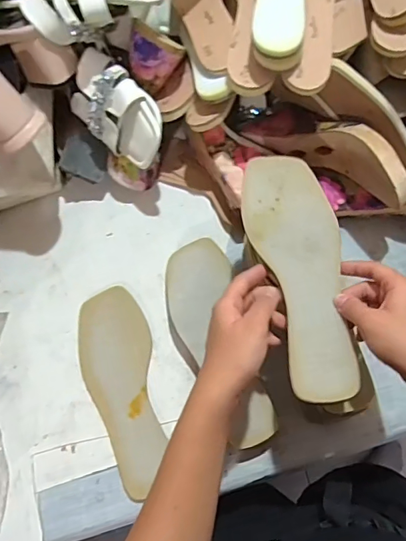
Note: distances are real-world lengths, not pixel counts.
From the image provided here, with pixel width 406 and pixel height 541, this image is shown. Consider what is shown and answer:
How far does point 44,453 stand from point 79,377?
0.295 feet

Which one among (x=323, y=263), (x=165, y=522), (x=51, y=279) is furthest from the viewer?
(x=51, y=279)

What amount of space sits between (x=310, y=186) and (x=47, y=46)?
0.31m

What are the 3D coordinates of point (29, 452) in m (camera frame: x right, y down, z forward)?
(-0.191, 0.204, 0.530)

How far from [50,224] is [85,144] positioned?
116mm

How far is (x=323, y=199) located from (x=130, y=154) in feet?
0.83

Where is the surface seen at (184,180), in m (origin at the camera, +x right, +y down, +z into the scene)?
(-0.022, -0.119, 0.651)

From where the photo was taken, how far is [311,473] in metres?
1.17

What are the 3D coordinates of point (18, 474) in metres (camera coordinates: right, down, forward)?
(-0.198, 0.223, 0.517)

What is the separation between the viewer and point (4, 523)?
19.72 inches

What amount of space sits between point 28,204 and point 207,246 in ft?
0.86

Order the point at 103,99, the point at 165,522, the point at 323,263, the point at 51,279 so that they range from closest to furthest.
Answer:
the point at 165,522 < the point at 323,263 < the point at 103,99 < the point at 51,279

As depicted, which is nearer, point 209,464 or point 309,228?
point 209,464

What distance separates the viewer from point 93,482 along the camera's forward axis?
513mm

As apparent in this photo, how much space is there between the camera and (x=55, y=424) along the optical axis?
544mm

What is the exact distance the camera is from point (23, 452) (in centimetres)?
53.0

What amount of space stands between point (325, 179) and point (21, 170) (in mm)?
367

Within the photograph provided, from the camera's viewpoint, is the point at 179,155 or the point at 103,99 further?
the point at 179,155

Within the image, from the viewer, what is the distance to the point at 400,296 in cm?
36.8

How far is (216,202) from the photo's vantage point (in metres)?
0.64

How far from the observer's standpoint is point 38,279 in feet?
2.02

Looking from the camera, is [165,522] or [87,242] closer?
[165,522]

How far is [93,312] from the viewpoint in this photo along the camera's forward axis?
0.57 meters
